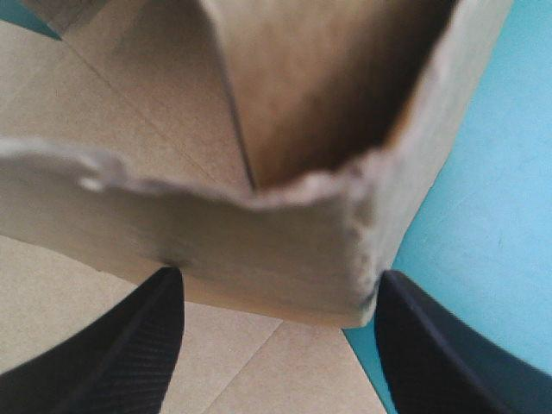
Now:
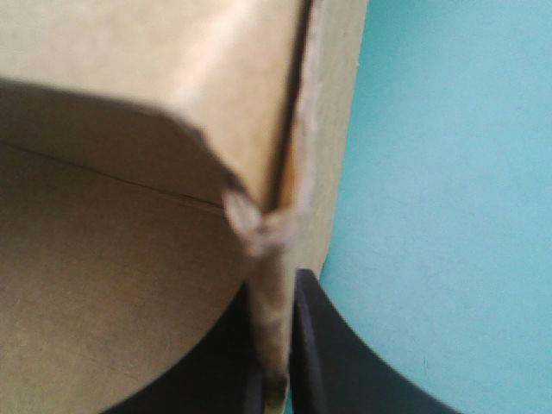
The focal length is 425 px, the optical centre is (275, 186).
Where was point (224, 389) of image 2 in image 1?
on the gripper
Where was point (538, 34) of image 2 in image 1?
out of view
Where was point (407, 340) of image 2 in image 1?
[472, 216]
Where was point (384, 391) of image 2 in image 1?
on the gripper
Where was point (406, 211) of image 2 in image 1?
[505, 83]
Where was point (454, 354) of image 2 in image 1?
[522, 238]
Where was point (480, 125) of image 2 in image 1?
out of view
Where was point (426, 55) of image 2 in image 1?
out of view
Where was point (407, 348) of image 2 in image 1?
[470, 224]
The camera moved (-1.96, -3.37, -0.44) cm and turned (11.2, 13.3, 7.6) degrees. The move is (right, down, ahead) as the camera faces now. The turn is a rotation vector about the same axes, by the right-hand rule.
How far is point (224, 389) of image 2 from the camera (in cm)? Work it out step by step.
Match in image 1: it moves with the camera, so can't triangulate
Estimated depth ≈ 6.5 cm
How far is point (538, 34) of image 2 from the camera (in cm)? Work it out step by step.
Match in image 1: out of view, so can't triangulate
Estimated depth ≈ 28.5 cm
